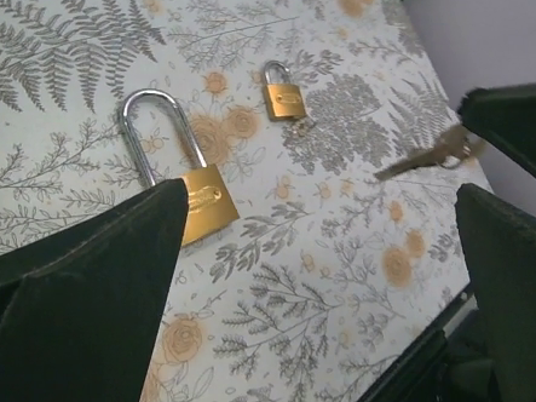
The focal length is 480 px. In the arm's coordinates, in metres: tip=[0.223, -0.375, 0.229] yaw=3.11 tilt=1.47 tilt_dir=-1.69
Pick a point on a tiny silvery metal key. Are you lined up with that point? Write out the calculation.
Tiny silvery metal key: pixel (453, 149)
Spot straight below the gripper: (94, 301)
Error right in the image: about 0.071 m
Error up in the image: about 0.041 m
Image right, in the arm's axes = (cos(yaw), sin(yaw)) = (cos(3.11), sin(3.11)) = (-1.000, 0.032)
Image up, in the arm's axes = (-sin(yaw), cos(yaw)) = (-0.032, -1.000)
Move = error right * image right + error up * image up = 0.071 * (-1.000, 0.032) + 0.041 * (-0.032, -1.000) = (-0.072, -0.039) m
New position = tip + move = (0.223, -0.375) + (-0.072, -0.039) = (0.151, -0.414) m
Length of the move = sqrt((-0.072)^2 + (-0.039)^2) = 0.082 m
Lined up (within 0.02 m)? 0.082 >= 0.02, so no
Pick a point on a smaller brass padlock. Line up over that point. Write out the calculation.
Smaller brass padlock: pixel (283, 96)
Spot straight below the gripper: (94, 301)
Error right in the image: about 0.107 m
Error up in the image: about 0.189 m
Image right, in the arm's axes = (cos(yaw), sin(yaw)) = (cos(3.11), sin(3.11)) = (-1.000, 0.032)
Image up, in the arm's axes = (-sin(yaw), cos(yaw)) = (-0.032, -1.000)
Move = error right * image right + error up * image up = 0.107 * (-1.000, 0.032) + 0.189 * (-0.032, -1.000) = (-0.113, -0.186) m
New position = tip + move = (0.223, -0.375) + (-0.113, -0.186) = (0.110, -0.561) m
Length of the move = sqrt((-0.113)^2 + (-0.186)^2) = 0.218 m
Lined up to begin with (within 0.02 m)? 0.218 >= 0.02, so no
